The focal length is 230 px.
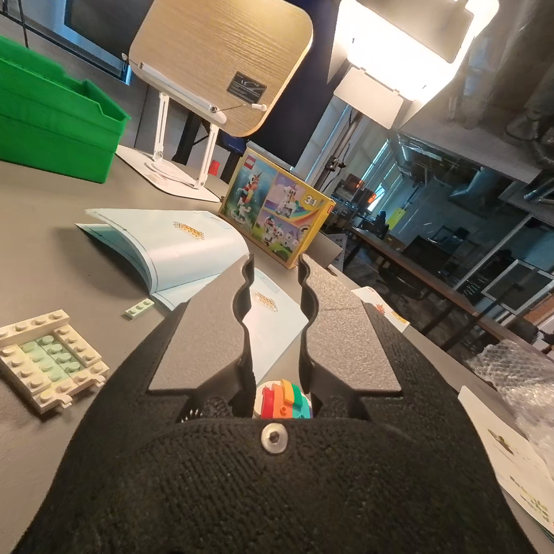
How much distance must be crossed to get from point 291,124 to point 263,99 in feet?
5.867

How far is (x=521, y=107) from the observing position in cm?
329.7

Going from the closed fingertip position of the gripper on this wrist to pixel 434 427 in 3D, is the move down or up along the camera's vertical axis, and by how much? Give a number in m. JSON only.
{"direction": "down", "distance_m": 0.049}

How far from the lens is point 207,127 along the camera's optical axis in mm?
1466

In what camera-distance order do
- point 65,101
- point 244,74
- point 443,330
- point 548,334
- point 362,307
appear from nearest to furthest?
1. point 362,307
2. point 65,101
3. point 244,74
4. point 548,334
5. point 443,330

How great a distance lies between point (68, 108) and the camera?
10.50 inches

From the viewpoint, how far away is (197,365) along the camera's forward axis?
0.230 ft

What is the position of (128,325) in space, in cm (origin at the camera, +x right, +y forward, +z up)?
(-11.4, 17.8, -3.8)

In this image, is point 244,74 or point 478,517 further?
point 244,74

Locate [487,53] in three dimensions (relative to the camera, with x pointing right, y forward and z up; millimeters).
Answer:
(2169, 2395, 2303)

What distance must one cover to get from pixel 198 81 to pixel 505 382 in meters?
0.798

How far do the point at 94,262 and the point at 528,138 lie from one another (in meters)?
5.207

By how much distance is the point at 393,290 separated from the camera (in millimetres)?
2728

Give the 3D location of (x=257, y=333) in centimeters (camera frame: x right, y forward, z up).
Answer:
(-2.0, 24.4, -5.9)

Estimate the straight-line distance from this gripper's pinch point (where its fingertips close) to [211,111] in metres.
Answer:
0.406

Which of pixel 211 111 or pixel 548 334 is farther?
pixel 548 334

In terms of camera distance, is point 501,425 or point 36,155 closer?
point 36,155

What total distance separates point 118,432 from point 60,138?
0.379 m

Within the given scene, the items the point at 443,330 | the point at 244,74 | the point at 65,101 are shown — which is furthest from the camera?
the point at 443,330

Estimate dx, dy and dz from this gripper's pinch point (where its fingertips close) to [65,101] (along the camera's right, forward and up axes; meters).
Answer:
(-0.238, 0.108, 0.183)

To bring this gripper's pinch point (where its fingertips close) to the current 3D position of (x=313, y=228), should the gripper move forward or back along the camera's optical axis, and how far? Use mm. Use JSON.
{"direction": "forward", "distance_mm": 251}

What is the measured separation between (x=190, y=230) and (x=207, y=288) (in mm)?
194

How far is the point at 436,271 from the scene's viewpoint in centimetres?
271.9

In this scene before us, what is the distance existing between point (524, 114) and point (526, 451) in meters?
4.740

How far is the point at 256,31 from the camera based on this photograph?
42.0cm

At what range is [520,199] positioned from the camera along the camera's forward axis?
4228 mm

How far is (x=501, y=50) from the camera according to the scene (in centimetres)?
227.9
